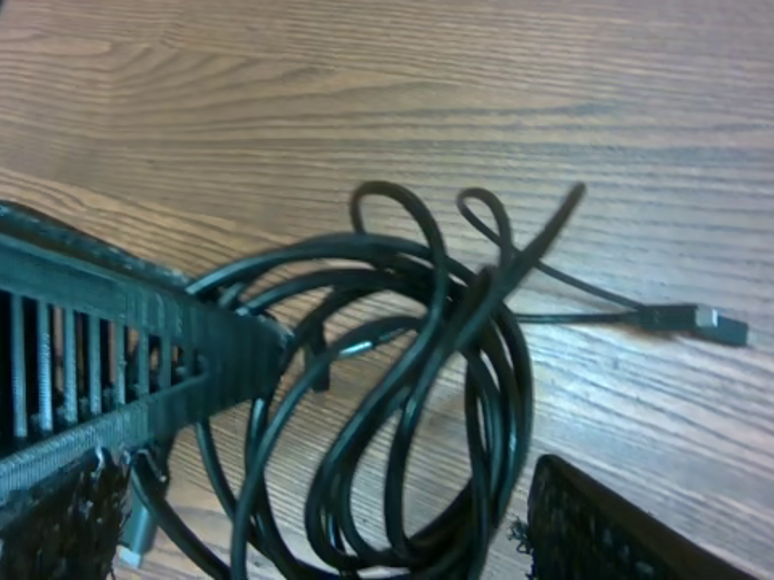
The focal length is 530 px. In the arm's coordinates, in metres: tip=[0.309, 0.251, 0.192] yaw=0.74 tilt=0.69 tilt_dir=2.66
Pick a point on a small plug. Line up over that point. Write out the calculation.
Small plug: at (713, 324)
Spot straight below the gripper: (435, 427)
Offset right in the picture ≈ 0.136 m
Offset up in the picture ≈ 0.051 m
Picture right, in the arm's axes = (cos(yaw), sin(yaw)) = (cos(0.74), sin(0.74)) = (0.738, 0.674)
Picture up, in the arm's axes = (-sin(yaw), cos(yaw)) = (-0.674, 0.738)
Move = offset right × picture right + offset up × picture up = 0.136 × (0.738, 0.674) + 0.051 × (-0.674, 0.738) = (0.066, 0.129) m
New position = tip + move = (0.309, 0.251) + (0.066, 0.129) = (0.375, 0.380) m
Length of the move = √(0.066² + 0.129²) = 0.145 m
Lined up already (within 0.02 m)? 0.145 ≥ 0.02, so no
